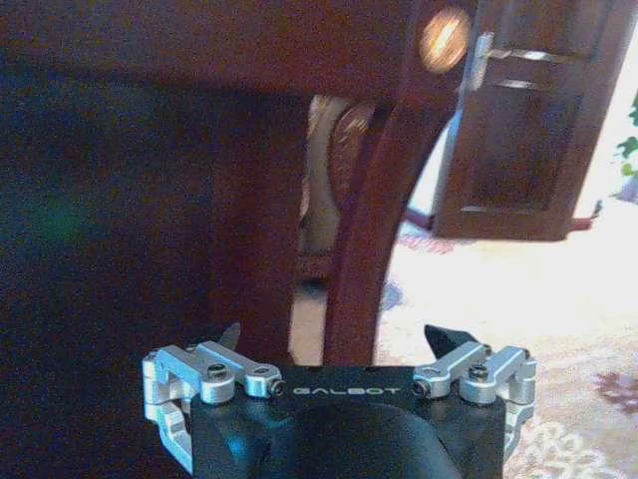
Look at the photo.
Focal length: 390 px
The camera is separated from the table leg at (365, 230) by 447 millimetres.
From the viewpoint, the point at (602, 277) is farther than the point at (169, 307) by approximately 1047 millimetres.
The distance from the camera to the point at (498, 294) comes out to 1523 millimetres.
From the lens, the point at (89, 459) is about 679 millimetres away.
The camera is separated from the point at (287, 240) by 827 millimetres.
